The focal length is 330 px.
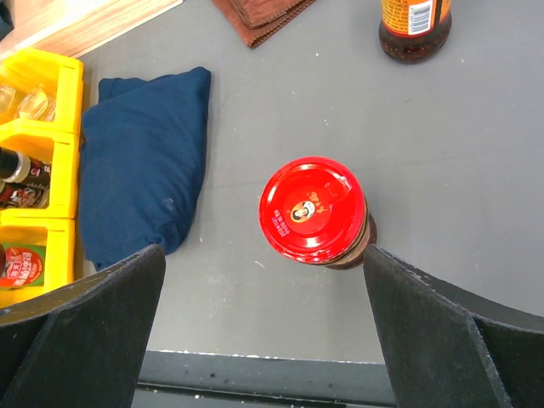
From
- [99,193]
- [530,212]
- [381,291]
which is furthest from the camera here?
[99,193]

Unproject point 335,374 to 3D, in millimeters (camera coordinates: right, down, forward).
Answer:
(61, 160, 316)

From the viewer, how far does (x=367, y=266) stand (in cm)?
14.4

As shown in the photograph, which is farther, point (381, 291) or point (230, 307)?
point (230, 307)

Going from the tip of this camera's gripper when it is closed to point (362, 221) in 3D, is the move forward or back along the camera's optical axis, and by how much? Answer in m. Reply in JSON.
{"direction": "forward", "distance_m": 0.043}

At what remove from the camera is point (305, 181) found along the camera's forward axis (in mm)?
205

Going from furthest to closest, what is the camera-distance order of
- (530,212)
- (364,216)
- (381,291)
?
(530,212) → (364,216) → (381,291)

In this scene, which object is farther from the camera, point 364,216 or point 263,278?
point 263,278

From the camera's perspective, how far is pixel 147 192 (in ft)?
1.178

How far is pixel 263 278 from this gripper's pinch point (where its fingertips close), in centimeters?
20.4

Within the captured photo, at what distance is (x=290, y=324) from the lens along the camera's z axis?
0.327 m

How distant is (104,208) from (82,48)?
0.306 metres

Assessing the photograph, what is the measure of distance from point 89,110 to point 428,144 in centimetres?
42.4

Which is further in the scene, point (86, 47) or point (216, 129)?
point (86, 47)

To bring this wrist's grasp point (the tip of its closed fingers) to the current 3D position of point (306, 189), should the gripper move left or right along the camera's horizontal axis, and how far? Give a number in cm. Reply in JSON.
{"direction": "right", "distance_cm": 2.5}

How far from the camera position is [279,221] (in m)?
0.206

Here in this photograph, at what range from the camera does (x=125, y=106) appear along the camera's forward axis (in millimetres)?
429

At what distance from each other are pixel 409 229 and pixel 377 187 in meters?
0.050

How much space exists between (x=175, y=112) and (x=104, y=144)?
10.6 centimetres

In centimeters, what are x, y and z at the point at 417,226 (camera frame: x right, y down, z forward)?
(13.3, 1.8, 30.3)

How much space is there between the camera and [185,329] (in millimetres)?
366

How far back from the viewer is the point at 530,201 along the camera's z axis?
0.276 metres

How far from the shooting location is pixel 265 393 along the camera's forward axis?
0.337 m

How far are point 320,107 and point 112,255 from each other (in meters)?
0.285

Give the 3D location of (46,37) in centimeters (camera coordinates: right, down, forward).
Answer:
(-33.7, -25.2, 49.1)

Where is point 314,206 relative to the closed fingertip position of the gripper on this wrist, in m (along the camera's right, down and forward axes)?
(0.029, -0.021, 0.051)

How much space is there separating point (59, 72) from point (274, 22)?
0.330 m
